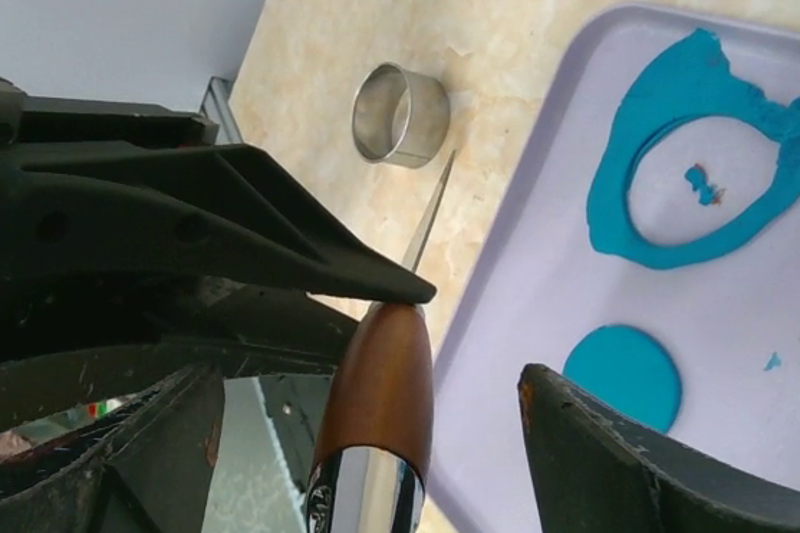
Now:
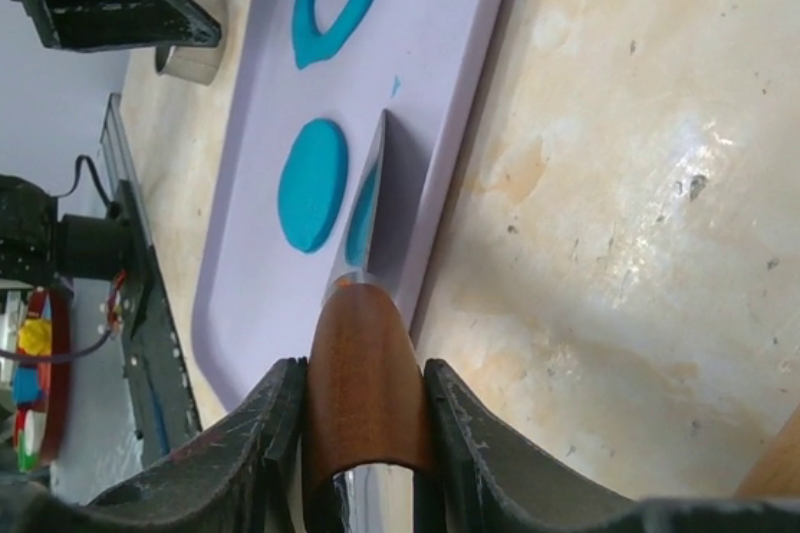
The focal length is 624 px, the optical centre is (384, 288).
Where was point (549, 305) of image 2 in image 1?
out of view
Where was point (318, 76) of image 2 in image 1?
[633, 277]
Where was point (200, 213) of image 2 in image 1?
hidden
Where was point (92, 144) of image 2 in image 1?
hidden
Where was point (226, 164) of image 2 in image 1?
[467, 297]
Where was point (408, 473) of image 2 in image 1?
out of view
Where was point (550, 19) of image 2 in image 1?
out of view
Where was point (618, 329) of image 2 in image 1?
out of view
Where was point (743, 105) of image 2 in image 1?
out of view
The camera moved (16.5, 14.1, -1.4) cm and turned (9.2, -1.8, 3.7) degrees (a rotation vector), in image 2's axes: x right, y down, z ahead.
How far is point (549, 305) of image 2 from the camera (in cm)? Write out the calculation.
In image 1: out of view, so can't triangulate
Depth by eye ≈ 18.0 cm
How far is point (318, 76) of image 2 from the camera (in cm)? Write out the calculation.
In image 1: (633, 277)
Lens distortion: small
With the camera's turn undone = (633, 277) rotated by (-9.2, 1.8, -3.7) degrees = (660, 361)
Disparity in x = 660 − 318 = 342 px
Pixels from centre = 660 − 384 = 276 px
Depth = (focal length × move right − pixels from centre × move ahead) / disparity = (624 × 16.5 − 276 × (-1.4)) / 342 = (10296 − (-386.4)) / 342 = 10682.4 / 342 = 31.2 cm
